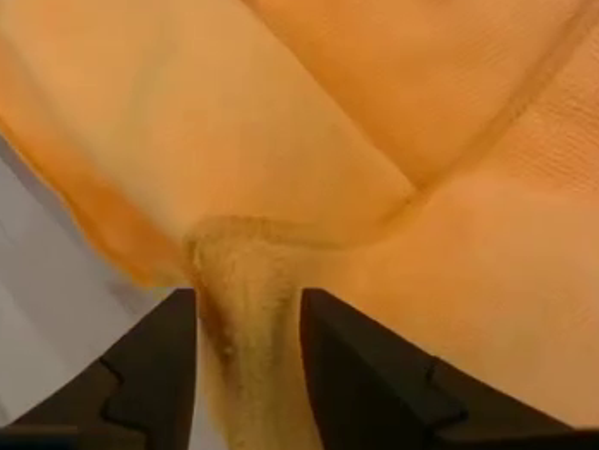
**Question:** I'd like to know the distance between the spot at pixel [115, 306] and the spot at pixel [330, 54]. Report lengths in inches. Number only.
**Answer:** 5

**Question:** How much is the distance from the spot at pixel [193, 143] to the spot at pixel [486, 152]? Report lengths in inches. Number only.
**Answer:** 4

**Question:** Find the distance between the spot at pixel [328, 430] and the camera. Report lengths in inches. Number only.
**Answer:** 4

**Question:** Which of the spot at pixel [246, 31] or the spot at pixel [115, 306] is the shorter distance from the camera?
**Answer:** spot at pixel [246, 31]

**Question:** What's the range from the camera to the spot at pixel [193, 143]? Report lengths in inches. Number only.
**Answer:** 7

**Question:** Compute the depth of the spot at pixel [330, 54] in camera coordinates. Report lengths in inches. Number only.
**Answer:** 8

**Question:** Estimate depth: the spot at pixel [486, 152]. Report lengths in inches. Number only.
**Answer:** 7

